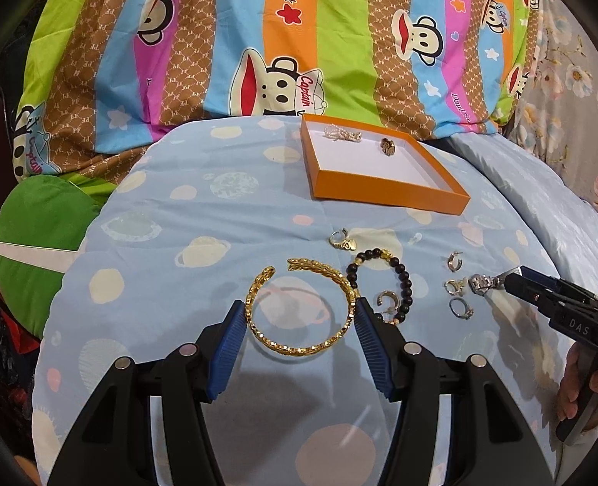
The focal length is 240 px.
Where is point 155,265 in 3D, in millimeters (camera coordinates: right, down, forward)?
(-113, 18, 162)

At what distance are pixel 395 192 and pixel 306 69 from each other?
397mm

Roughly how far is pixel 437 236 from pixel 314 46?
1.627ft

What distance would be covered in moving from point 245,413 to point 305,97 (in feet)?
1.787

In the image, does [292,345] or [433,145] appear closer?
[292,345]

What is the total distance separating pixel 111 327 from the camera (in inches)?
4.72

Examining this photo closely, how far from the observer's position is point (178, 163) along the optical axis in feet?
0.858

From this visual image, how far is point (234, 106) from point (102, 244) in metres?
0.391

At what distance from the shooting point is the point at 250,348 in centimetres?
13.4

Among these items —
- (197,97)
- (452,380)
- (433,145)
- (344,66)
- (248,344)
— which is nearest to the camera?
(452,380)

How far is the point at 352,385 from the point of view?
0.124m

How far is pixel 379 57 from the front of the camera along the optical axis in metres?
0.447

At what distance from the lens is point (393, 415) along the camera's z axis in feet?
0.361

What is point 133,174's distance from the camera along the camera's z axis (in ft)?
0.785

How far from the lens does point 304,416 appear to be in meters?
0.109

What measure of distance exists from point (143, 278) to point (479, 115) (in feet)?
3.145

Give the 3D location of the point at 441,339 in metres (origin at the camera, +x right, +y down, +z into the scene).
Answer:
(0.110, 0.075, 0.147)

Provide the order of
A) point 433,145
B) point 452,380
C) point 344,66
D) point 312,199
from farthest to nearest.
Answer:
point 433,145, point 344,66, point 312,199, point 452,380

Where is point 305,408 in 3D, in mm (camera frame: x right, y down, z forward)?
(4, 95, 112)

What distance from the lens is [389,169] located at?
32.0cm

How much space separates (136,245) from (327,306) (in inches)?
6.55

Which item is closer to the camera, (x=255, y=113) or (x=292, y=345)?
(x=292, y=345)

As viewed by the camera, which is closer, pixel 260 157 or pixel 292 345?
pixel 292 345
